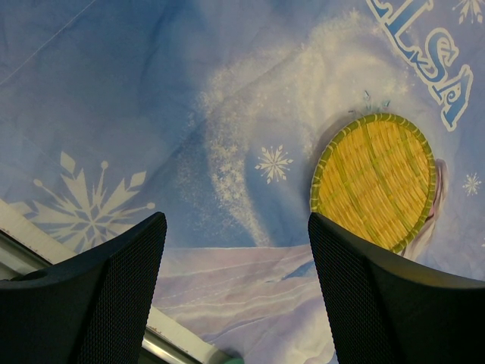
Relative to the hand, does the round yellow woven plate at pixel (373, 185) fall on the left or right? Pretty sure it's right.
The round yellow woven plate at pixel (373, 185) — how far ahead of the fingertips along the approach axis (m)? The round yellow woven plate at pixel (373, 185) is 0.142 m ahead.
